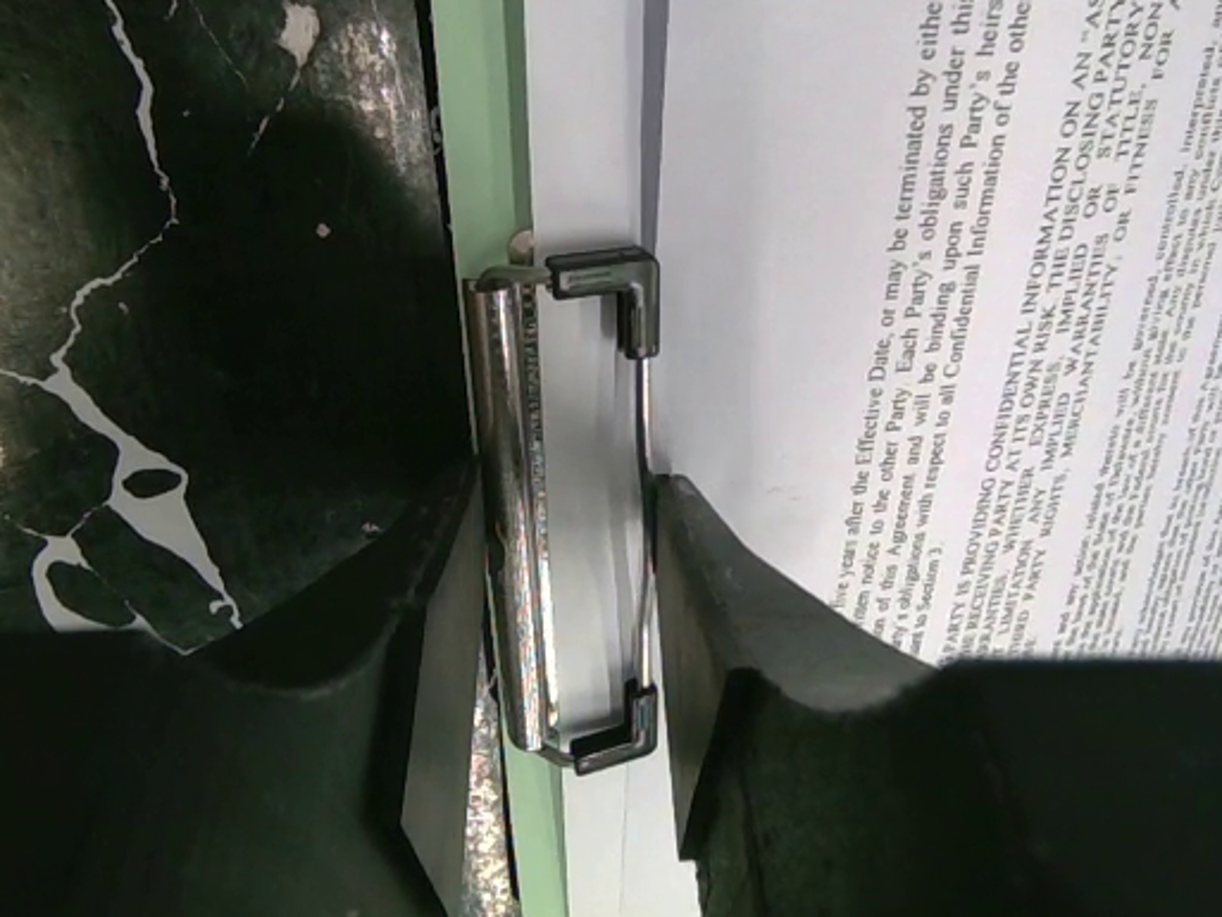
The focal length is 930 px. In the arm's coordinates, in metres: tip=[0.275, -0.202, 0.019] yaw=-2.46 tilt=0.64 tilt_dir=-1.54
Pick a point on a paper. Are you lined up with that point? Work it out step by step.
Paper: pixel (1006, 127)
Spot straight below the gripper: (570, 488)
Error right in the image: about 0.075 m
Error up in the image: about 0.055 m
Image right, in the arm's axes = (cos(yaw), sin(yaw)) = (cos(-2.46), sin(-2.46)) = (-0.777, -0.630)
Image up, in the arm's axes = (-sin(yaw), cos(yaw)) = (0.630, -0.777)
Move = error right * image right + error up * image up = 0.075 * (-0.777, -0.630) + 0.055 * (0.630, -0.777) = (-0.024, -0.090) m
Goal = tip + move = (0.275, -0.202) + (-0.024, -0.090) = (0.251, -0.292) m
Length of the move = sqrt((-0.024)^2 + (-0.090)^2) = 0.093 m
Lined up (within 0.02 m)? 0.093 >= 0.02, so no
